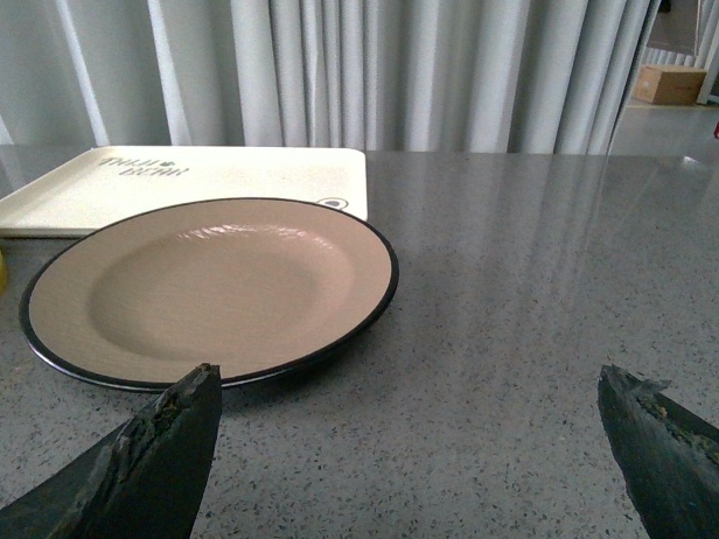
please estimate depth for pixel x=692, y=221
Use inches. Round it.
20 inches
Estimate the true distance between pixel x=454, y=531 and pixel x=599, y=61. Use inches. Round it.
26 inches
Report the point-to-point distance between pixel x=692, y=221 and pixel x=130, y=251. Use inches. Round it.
22 inches
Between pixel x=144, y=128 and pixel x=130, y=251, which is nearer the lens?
Pixel x=130, y=251
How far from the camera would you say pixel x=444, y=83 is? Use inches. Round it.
27 inches
